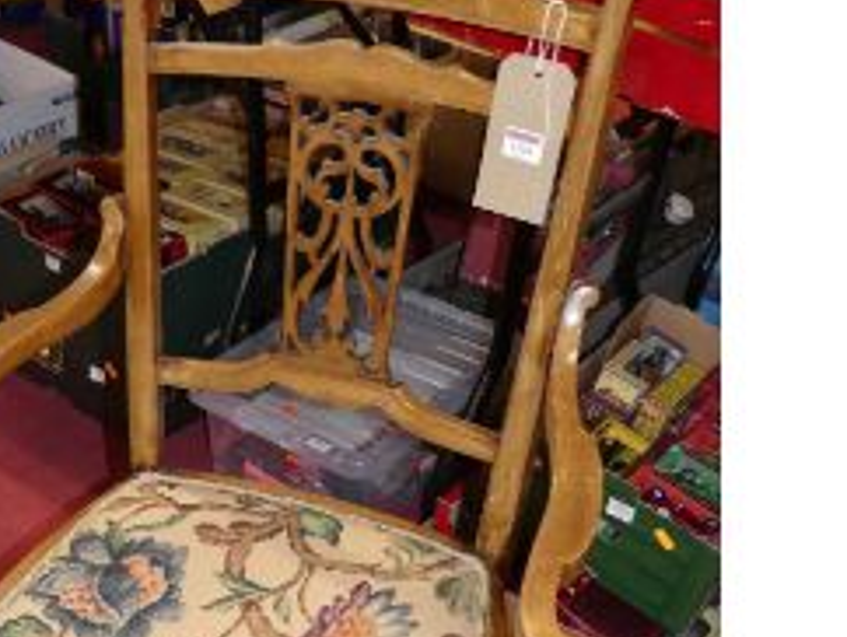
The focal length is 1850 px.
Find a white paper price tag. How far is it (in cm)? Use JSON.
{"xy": [523, 138], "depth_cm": 137.6}
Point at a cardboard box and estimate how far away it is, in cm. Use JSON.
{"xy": [43, 271], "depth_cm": 213.6}
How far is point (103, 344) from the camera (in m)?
2.101
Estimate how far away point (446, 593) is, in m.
1.468
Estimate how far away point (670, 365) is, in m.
1.894
